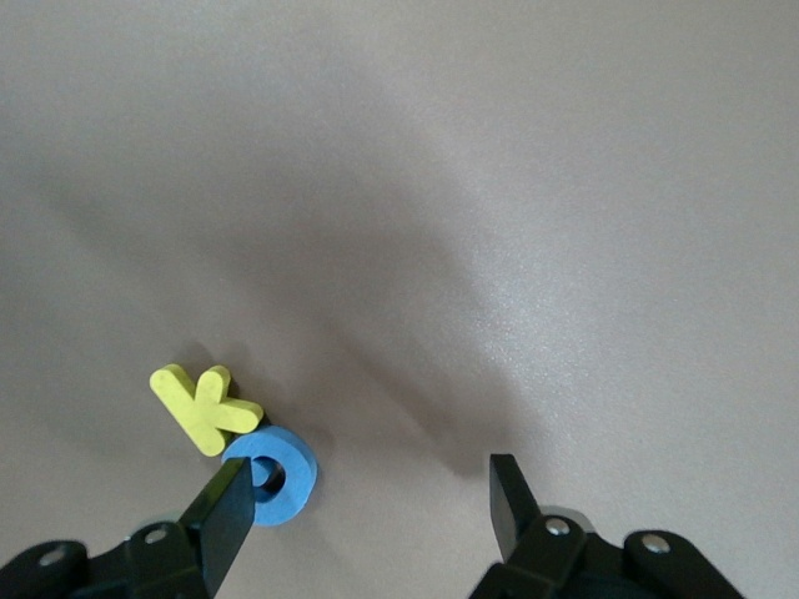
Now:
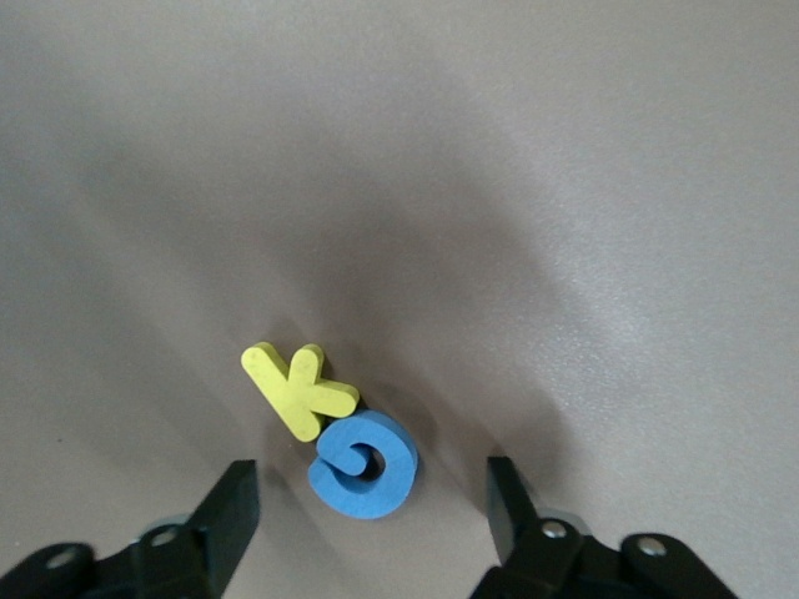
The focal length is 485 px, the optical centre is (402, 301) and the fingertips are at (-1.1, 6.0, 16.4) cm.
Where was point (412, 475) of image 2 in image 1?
[311, 483]
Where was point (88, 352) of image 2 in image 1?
out of view
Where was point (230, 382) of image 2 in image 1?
[140, 401]
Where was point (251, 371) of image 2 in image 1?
[159, 391]
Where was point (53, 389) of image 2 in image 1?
out of view
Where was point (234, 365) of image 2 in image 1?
[143, 385]
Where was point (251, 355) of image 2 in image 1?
[159, 377]
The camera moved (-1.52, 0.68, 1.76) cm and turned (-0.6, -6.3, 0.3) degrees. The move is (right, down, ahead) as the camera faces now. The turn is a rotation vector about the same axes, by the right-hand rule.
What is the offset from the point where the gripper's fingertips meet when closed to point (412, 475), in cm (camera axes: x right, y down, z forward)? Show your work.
In image 1: (311, 483)
Lens distortion: small
With the camera's turn undone = (311, 483) rotated by (0.6, 6.3, -0.3) degrees = (366, 475)
Parallax in x = 366 - 412 = -46 px
Pixels from centre = 366 - 402 = -36 px
Depth = (focal length * move right - pixels from centre * move ahead) / parallax = (485 * (-1.52) - (-36) * 1.76) / (-46) = (-737.2 - (-63.36)) / (-46) = -673.84 / (-46) = 14.6 cm
Right of the camera = (x - centre x) * depth / focal length = (412 - 402) * 14.6 / 485 = 0.3 cm
Down from the camera = (y - centre y) * depth / focal length = (475 - 301) * 14.6 / 485 = 5.2 cm
Offset = (right, down, depth) - fingertips = (0.3, 5.2, 14.6) - (-1.1, 6.0, 16.4) = (1.4, -0.8, -1.8) cm
Between the fingers? yes
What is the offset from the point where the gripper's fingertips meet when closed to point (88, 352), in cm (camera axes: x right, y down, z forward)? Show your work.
In image 1: out of view, so can't triangulate
Depth ≈ 15.6 cm
Right of the camera = (x - centre x) * depth / focal length = (88 - 402) * 15.6 / 485 = -10.1 cm
Down from the camera = (y - centre y) * depth / focal length = (352 - 301) * 15.6 / 485 = 1.6 cm
Offset = (right, down, depth) - fingertips = (-10.1, 1.6, 15.6) - (-1.1, 6.0, 16.4) = (-9.0, -4.4, -0.8) cm
Between the fingers? no
